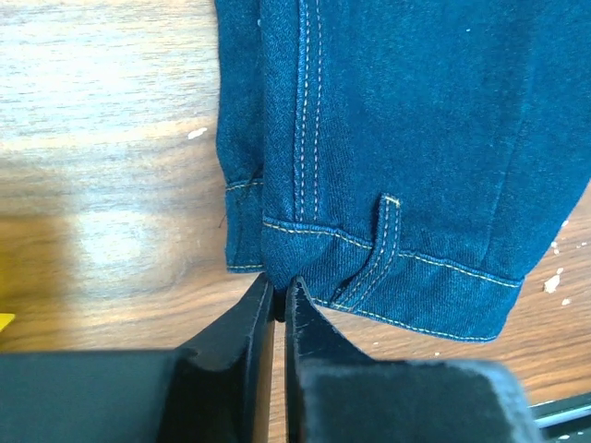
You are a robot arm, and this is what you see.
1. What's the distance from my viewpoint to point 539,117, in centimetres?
20.3 centimetres
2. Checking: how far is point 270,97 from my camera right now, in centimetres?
15.2 centimetres
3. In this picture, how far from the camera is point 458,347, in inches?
9.8 inches
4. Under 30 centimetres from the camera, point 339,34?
yes
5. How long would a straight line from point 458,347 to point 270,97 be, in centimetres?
21.1 centimetres
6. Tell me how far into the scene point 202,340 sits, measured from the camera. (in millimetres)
83 millimetres
